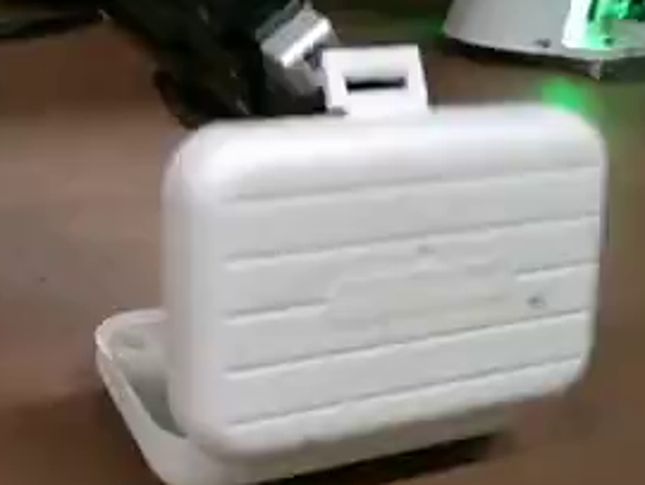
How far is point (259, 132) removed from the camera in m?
0.189

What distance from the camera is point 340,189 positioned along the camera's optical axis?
19.5 cm

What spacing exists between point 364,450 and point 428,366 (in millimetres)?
28

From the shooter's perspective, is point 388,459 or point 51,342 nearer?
point 388,459

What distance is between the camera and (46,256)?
350 mm

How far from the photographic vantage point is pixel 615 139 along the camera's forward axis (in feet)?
1.912

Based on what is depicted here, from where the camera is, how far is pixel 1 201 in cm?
39.8

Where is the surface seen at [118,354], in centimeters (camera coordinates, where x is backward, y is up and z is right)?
(-24.8, -3.0, -5.6)

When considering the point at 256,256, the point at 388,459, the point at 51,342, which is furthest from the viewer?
the point at 51,342

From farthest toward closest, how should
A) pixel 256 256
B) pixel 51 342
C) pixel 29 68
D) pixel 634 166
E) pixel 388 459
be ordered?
pixel 29 68 → pixel 634 166 → pixel 51 342 → pixel 388 459 → pixel 256 256

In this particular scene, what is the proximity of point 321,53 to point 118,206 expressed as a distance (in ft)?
0.687

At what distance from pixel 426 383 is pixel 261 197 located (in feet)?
0.214

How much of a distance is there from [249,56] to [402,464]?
0.115 m

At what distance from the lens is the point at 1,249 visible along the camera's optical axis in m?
0.353

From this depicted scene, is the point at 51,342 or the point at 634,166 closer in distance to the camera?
the point at 51,342

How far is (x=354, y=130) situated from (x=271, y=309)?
0.042 m

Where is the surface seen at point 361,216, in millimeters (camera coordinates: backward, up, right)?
(-199, 6, 8)

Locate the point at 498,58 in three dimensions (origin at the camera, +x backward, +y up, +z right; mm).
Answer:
(-785, 152, 142)

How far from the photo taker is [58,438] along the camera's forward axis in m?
0.246

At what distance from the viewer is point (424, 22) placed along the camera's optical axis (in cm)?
93.5

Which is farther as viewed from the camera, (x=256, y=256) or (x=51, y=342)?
(x=51, y=342)

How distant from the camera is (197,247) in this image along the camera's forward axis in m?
0.186

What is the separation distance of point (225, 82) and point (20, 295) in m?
0.128
